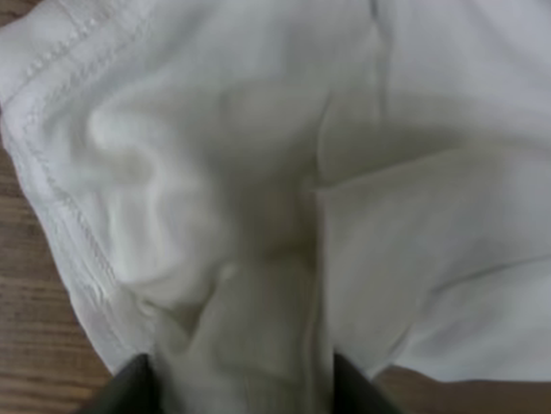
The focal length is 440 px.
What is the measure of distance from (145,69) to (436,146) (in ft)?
0.272

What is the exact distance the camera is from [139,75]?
10.0 cm

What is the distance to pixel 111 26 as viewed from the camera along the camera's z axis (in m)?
0.094

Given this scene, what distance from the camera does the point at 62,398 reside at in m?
0.123

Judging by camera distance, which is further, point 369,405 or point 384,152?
point 384,152

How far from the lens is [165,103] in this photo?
10.3 cm

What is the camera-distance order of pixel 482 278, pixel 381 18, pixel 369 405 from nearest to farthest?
pixel 369 405 < pixel 381 18 < pixel 482 278

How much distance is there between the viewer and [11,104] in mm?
91

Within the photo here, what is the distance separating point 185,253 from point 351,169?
0.051 metres

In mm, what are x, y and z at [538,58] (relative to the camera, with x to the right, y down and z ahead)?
(73, -41, 128)

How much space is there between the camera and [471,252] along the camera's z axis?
0.142 metres

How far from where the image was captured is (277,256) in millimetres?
119

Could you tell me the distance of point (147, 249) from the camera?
10.8 centimetres

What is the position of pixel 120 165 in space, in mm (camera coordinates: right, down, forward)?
(-37, -10, 103)

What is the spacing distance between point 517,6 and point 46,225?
5.30 inches

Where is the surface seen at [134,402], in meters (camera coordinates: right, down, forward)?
(-0.025, 0.034, 0.074)

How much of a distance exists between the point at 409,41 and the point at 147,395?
0.106 m

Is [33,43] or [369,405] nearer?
[369,405]

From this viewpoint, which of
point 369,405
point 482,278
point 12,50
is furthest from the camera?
point 482,278

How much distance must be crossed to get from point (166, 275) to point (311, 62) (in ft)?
0.212

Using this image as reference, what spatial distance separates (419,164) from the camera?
13.0cm

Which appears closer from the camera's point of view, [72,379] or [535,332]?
[72,379]

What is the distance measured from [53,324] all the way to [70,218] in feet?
0.113
